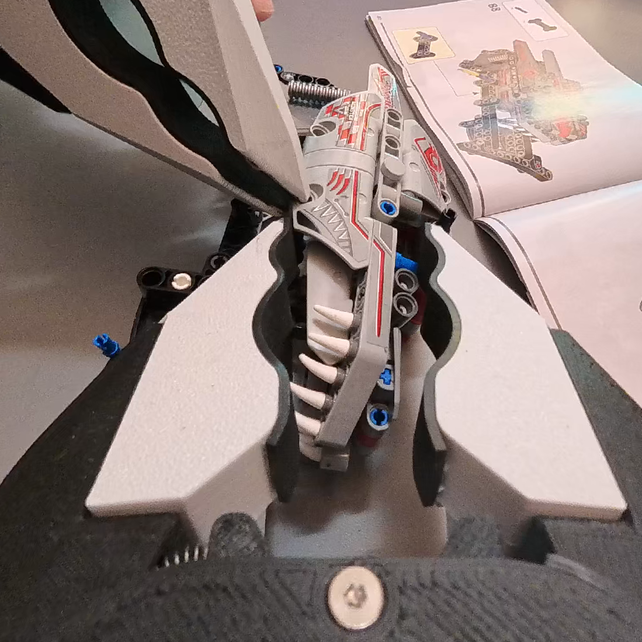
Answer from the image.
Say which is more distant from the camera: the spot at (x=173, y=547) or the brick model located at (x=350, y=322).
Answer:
the brick model located at (x=350, y=322)
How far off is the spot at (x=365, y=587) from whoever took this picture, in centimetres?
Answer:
6 cm
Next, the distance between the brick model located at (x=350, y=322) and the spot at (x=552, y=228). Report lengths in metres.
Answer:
0.12 m
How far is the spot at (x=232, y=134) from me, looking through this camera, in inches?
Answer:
5 in
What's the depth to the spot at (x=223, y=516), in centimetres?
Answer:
7 cm
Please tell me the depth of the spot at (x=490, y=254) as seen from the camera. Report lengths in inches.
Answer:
8 in
